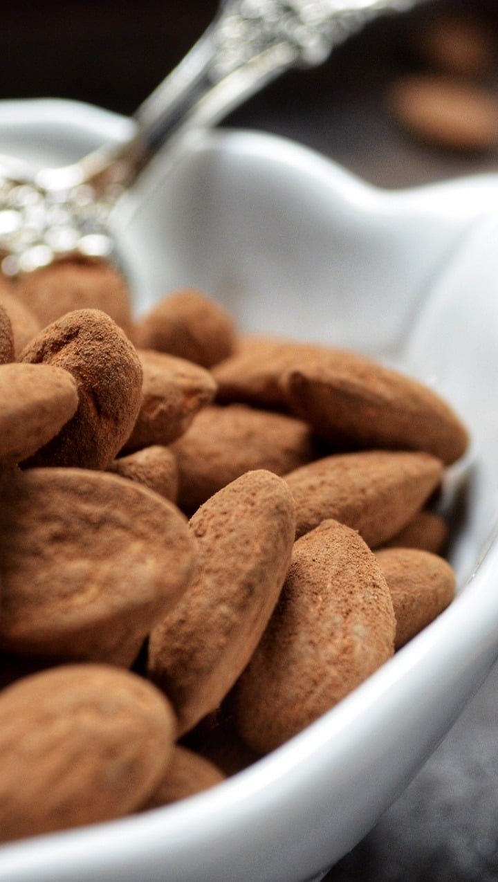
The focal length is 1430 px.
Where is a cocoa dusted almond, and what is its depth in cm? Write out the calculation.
Position in the image: (225, 594)
Opposite edges: (180, 732), (270, 473)
Size in pixels = √((270 − 180)² + (732 − 473)²) = 274 px
True size ≈ 2.3 cm
Distance = focal length × true size ÷ size in pixels = 1430 × 2.3 ÷ 274 = 12.0 cm
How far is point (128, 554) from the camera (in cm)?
11.6
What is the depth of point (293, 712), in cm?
12.0
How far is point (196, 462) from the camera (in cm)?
15.7
